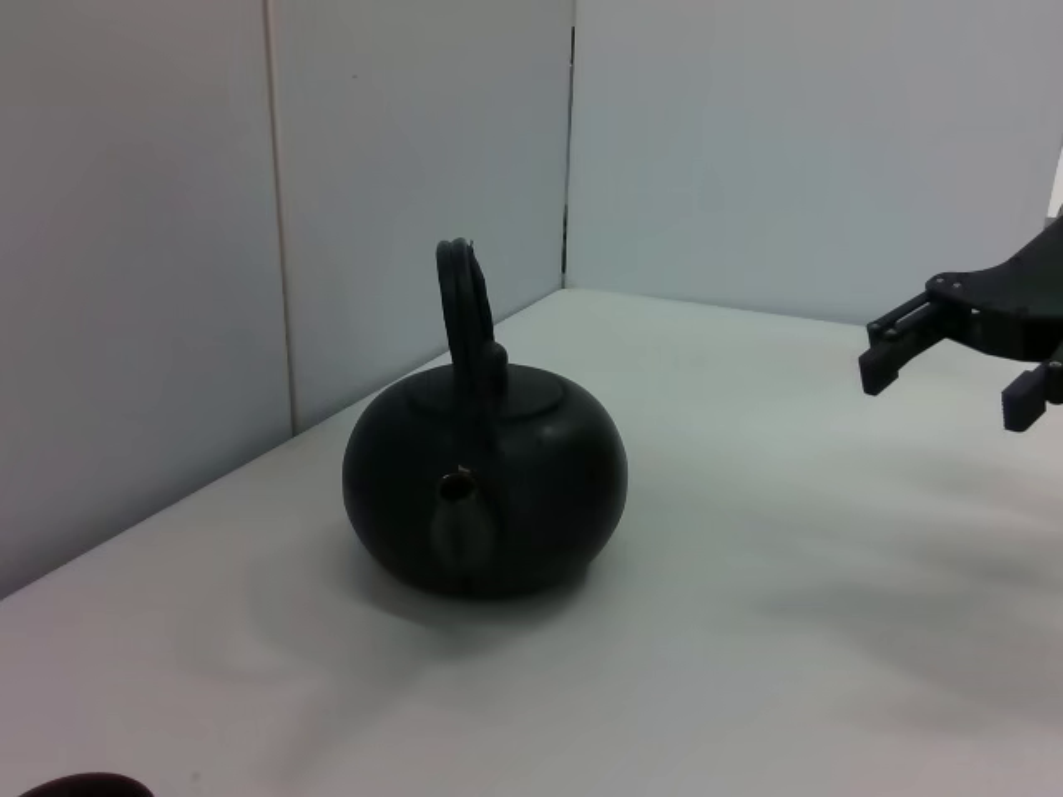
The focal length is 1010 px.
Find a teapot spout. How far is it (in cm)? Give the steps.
Position in the image: (462, 530)
Edge pixels: (431, 538), (489, 512)
Size in pixels = √((489 - 431)² + (538 - 512)²) = 64 px
Physical size ≈ 2.4 cm
Depth = focal length · physical size / size in pixels = 1010 · 2.4 / 64 = 37.9 cm
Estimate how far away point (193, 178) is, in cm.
51.5
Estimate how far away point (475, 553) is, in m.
0.41
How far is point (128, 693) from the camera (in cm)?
39.6
